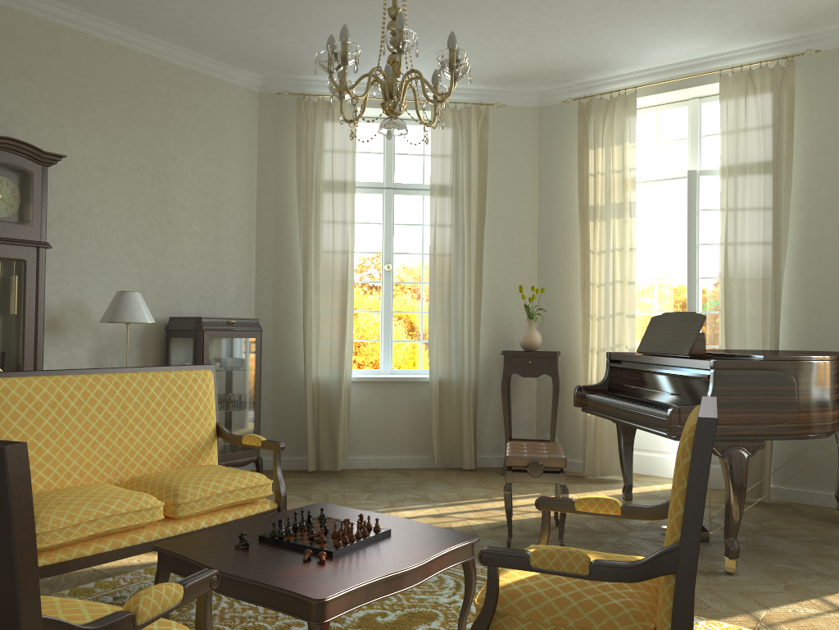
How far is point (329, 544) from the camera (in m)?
2.788
